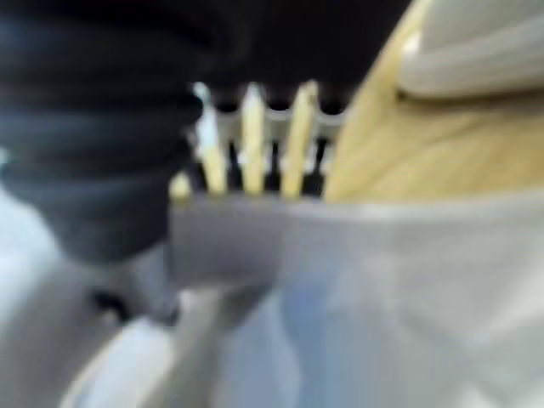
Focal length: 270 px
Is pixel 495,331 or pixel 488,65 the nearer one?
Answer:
Pixel 495,331.
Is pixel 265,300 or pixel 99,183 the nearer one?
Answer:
Pixel 99,183.
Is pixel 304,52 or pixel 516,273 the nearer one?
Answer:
Pixel 304,52.
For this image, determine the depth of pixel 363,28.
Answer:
65 mm.
